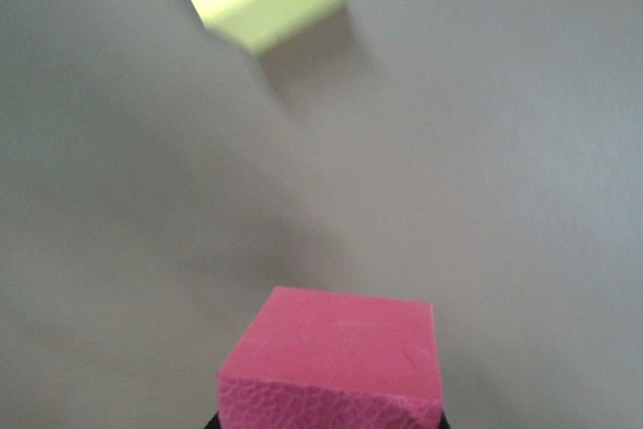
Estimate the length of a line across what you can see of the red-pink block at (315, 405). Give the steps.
Physical size ~ 5.9 cm
Edges: (219, 405), (441, 405)
Apparent size = 441 - 219 = 222 px
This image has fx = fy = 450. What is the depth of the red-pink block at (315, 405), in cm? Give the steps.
Distance = focal length * physical size / apparent size = 450 * 5.9 / 222 = 12.0 cm
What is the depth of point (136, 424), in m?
0.33
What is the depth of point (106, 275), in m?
0.30
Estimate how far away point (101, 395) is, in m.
0.32
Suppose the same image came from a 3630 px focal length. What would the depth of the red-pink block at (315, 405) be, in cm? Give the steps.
Distance = focal length * physical size / apparent size = 3630 * 5.9 / 222 = 96.5 cm
